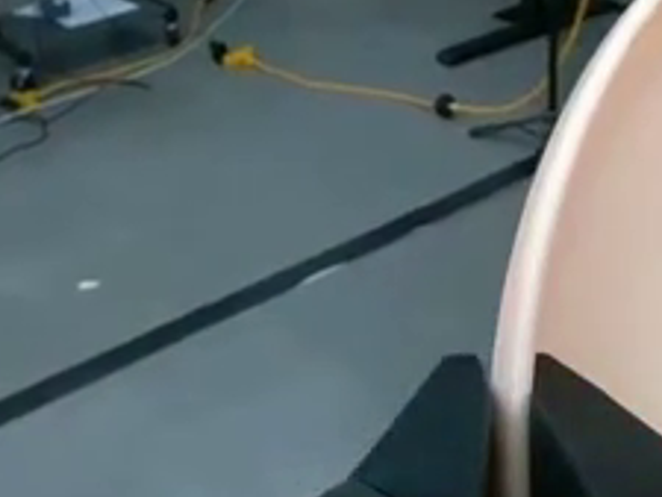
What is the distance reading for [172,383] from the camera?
1820 millimetres

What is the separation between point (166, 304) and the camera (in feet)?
6.700

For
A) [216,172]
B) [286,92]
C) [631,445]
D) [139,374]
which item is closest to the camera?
[631,445]

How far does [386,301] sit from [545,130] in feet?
2.947

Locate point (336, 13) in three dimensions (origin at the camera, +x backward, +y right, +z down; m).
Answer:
(-3.636, 0.027, -0.901)

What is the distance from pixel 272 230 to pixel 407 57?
1198 millimetres

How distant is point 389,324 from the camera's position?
75.34 inches

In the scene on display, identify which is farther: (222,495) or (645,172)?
(222,495)

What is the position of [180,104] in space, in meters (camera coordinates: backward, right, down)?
(-2.906, -0.446, -0.436)

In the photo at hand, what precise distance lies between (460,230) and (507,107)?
2.288 feet

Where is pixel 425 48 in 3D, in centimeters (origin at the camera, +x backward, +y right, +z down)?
(-327.5, 33.0, -69.3)

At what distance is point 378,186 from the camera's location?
2.401 m

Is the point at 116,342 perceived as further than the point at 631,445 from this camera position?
Yes

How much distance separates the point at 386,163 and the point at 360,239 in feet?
1.228

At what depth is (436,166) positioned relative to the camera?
97.16 inches

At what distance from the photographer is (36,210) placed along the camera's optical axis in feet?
7.930

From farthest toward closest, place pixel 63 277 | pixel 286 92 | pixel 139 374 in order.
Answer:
pixel 286 92, pixel 63 277, pixel 139 374

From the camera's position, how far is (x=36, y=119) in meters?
2.883

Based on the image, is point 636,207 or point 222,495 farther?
point 222,495

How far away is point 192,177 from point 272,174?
8.14 inches

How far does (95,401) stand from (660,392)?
1.751m

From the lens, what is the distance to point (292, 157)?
2.577 m

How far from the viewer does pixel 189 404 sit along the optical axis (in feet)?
5.794
